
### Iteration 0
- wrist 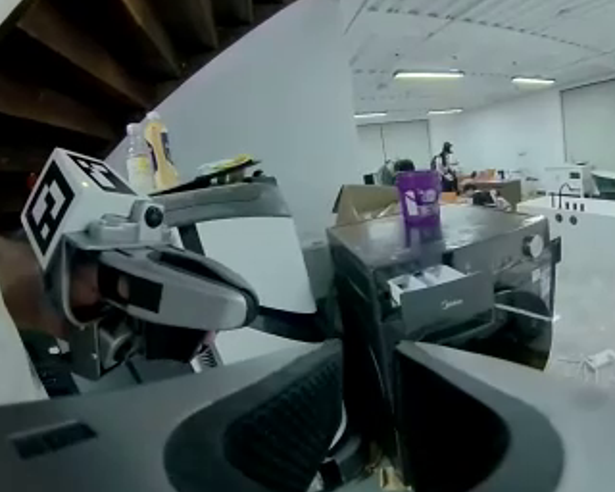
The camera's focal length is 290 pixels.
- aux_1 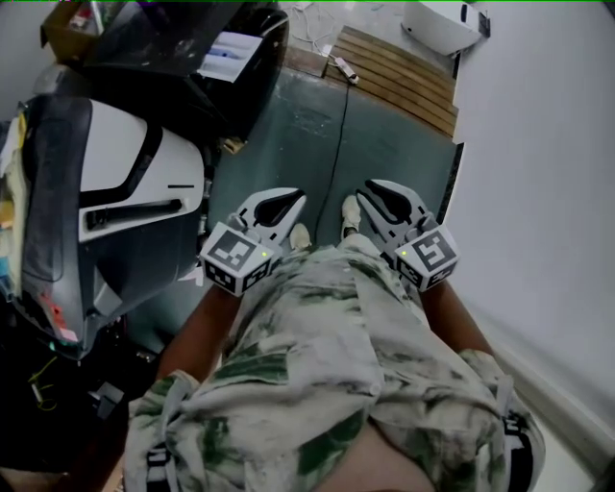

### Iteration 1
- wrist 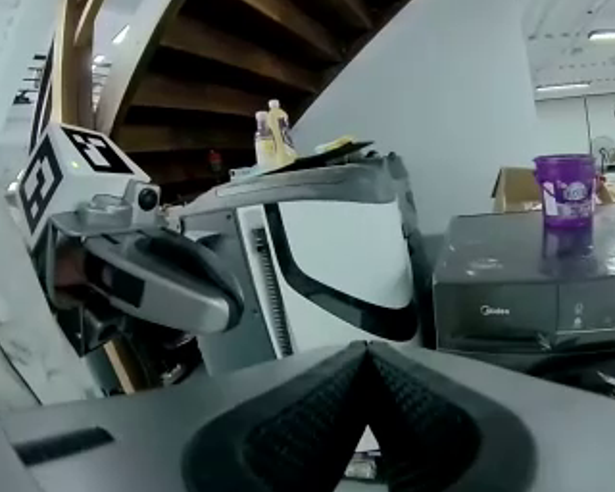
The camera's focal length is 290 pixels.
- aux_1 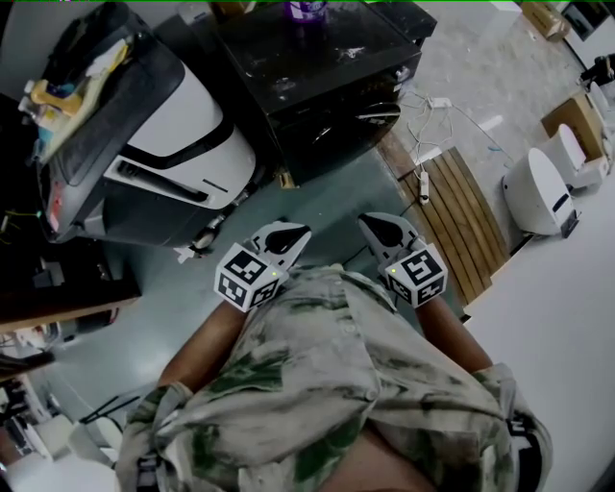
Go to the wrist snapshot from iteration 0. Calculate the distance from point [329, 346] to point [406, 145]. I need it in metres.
5.68
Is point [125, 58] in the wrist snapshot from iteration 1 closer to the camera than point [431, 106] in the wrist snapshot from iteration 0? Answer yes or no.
yes
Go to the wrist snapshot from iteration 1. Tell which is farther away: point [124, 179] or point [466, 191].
point [466, 191]
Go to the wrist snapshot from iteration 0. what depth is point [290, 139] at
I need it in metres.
1.93
